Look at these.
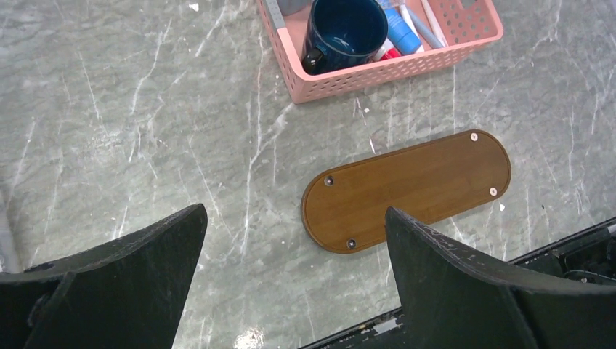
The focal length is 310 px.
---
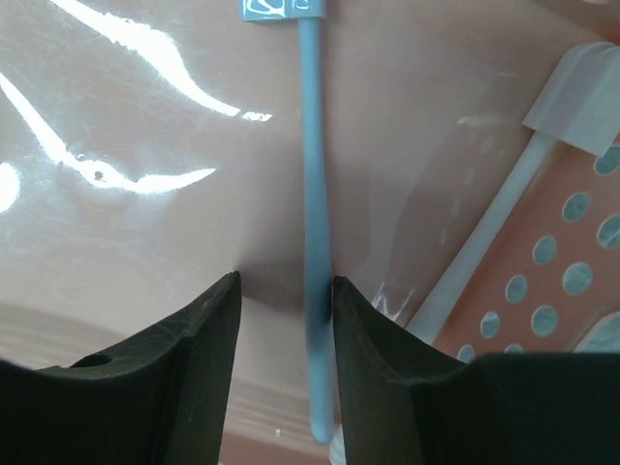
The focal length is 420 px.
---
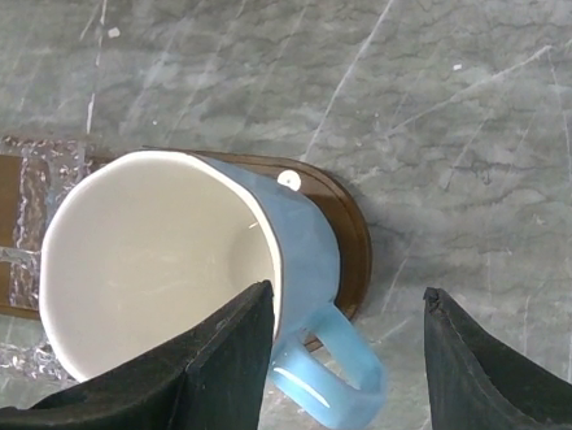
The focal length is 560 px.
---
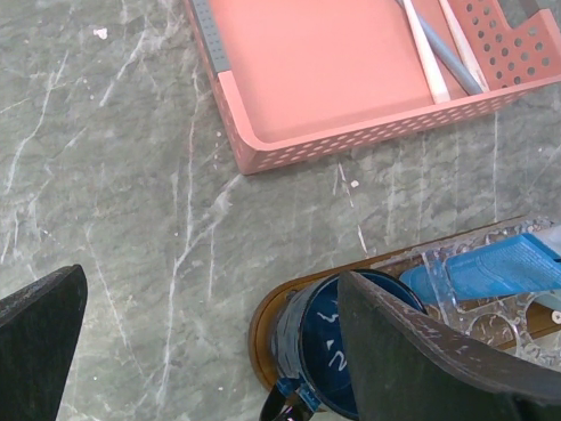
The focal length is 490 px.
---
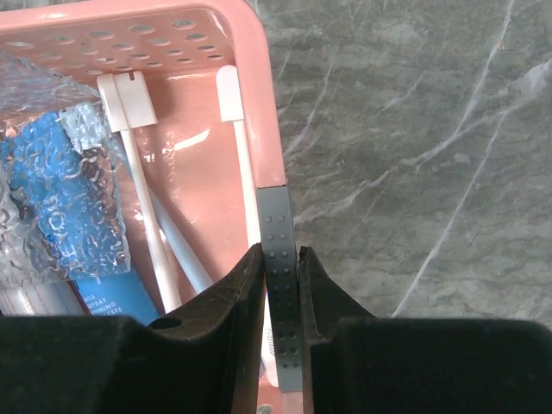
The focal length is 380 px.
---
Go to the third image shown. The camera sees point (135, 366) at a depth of four inches.
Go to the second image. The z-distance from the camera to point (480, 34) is five inches.
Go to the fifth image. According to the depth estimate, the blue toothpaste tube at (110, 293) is eight inches from the camera.
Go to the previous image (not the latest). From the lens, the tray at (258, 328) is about fourteen inches away.
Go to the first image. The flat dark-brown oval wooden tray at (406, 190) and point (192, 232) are twelve inches apart.
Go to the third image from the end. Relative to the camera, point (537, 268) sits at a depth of eleven inches.
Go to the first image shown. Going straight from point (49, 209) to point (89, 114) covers four inches.
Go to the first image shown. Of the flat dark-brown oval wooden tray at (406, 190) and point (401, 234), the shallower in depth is point (401, 234).
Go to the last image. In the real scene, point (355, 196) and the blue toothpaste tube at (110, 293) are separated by six inches, point to point.
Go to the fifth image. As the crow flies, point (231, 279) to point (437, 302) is six inches.
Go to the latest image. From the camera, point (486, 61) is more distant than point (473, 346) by six inches.
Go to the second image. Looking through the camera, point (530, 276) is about five inches away.
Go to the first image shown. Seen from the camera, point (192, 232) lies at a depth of five inches.
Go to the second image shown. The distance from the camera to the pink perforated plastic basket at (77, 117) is five inches.
